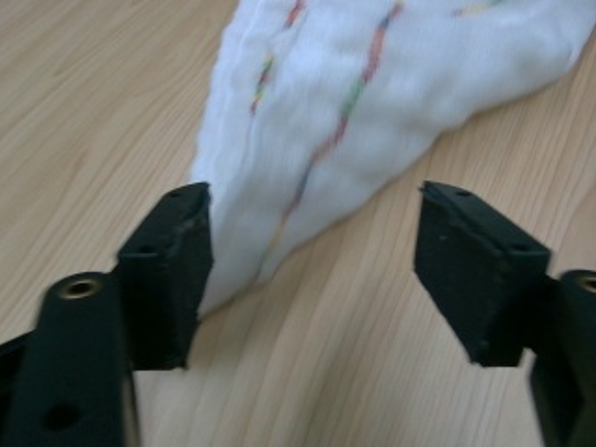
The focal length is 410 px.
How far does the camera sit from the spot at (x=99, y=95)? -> About 0.234 meters from the camera.
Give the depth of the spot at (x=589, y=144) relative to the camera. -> The depth is 0.191 meters.
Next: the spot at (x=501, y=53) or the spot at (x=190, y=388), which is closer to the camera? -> The closer one is the spot at (x=190, y=388).
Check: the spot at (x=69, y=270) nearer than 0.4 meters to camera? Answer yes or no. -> yes
